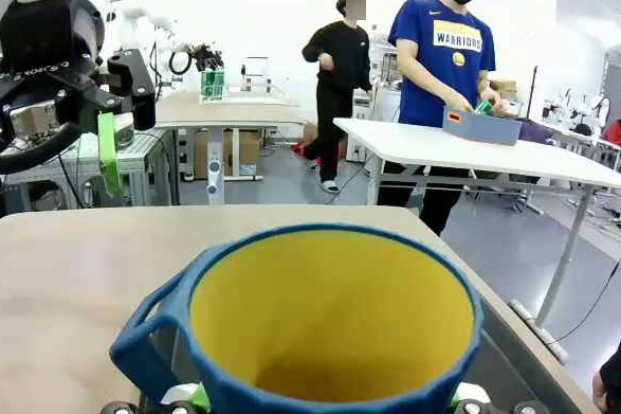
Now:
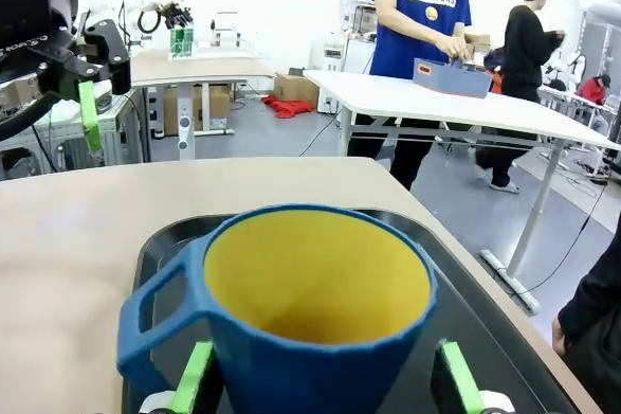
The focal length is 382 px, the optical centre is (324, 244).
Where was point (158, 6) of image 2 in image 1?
[189, 48]
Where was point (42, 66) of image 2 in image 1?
[61, 93]
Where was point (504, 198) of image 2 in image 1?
[532, 247]
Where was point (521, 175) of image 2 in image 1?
[547, 223]
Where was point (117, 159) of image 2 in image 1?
[145, 200]
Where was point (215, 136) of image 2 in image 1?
[244, 181]
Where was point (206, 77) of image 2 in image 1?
[236, 122]
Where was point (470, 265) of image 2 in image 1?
[511, 320]
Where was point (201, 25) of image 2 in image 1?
[232, 70]
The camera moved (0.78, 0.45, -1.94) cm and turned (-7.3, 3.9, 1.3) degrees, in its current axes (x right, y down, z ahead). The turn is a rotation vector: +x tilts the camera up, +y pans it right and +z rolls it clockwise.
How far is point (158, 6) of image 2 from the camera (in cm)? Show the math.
Match in image 1: (189, 48)
Lens distortion: too large to triangulate
Estimated depth ≈ 151.8 cm
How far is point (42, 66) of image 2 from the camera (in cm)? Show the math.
Match in image 1: (61, 93)
Lens distortion: too large to triangulate
Estimated depth ≈ 17.0 cm
